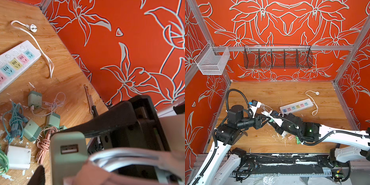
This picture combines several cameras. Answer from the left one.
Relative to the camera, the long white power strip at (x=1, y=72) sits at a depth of 345 mm.
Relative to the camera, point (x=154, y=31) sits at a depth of 691 mm.
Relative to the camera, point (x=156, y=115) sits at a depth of 140 mm.
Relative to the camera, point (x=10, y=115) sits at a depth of 340 mm.
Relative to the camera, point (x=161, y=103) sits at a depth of 780 mm.
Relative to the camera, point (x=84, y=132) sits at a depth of 116 mm.
